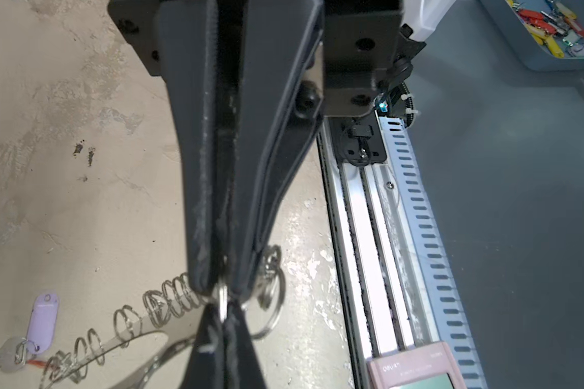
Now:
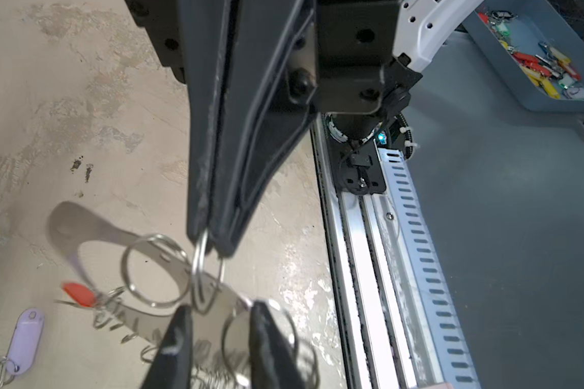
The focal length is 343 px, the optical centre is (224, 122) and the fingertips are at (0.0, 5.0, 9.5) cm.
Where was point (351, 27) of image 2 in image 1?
[352, 35]
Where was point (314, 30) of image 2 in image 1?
[322, 47]
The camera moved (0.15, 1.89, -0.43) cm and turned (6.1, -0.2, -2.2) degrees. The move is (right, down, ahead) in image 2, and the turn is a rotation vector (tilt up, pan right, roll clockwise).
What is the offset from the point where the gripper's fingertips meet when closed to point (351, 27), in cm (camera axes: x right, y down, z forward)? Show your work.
Same point in image 1: (352, 35)
Lens distortion: small
Corrected for the turn = (352, 35) rotated by (-6.1, 0.2, 2.2) degrees = (353, 78)
Shift in y = 78 - 27 = 51 px
Pixels from centre = 78 - 122 = -44 px
Depth = (focal length * move down - pixels from centre * move ahead) / shift = (343 * 1.89 - (-44) * (-0.43)) / 51 = (648.27 - 18.92) / 51 = 629.35 / 51 = 12.3 cm
Right of the camera ≈ 4.6 cm
Down from the camera ≈ -3.2 cm
Offset = (right, down, depth) - fingertips = (4.6, -3.2, 12.3) - (0.0, 5.0, 9.5) = (4.6, -8.2, 2.8) cm
Would closing now pinch that exact spot? no
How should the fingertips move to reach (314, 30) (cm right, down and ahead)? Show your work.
Same point in image 1: (322, 47)
Lens distortion: small
Corrected for the turn = (322, 47) rotated by (-6.1, 0.2, 2.2) degrees = (324, 88)
Shift in y = 88 - 30 = 58 px
Pixels from centre = 88 - 122 = -34 px
Depth = (focal length * move down - pixels from centre * move ahead) / shift = (343 * 1.89 - (-34) * (-0.43)) / 58 = (648.27 - 14.62) / 58 = 633.65 / 58 = 10.9 cm
Right of the camera = (x - centre x) * depth / focal length = (314 - 224) * 10.9 / 343 = 2.9 cm
Down from the camera = (y - centre y) * depth / focal length = (30 - 122) * 10.9 / 343 = -2.9 cm
Offset = (right, down, depth) - fingertips = (2.9, -2.9, 10.9) - (0.0, 5.0, 9.5) = (2.9, -7.9, 1.4) cm
Would closing now pinch that exact spot? no
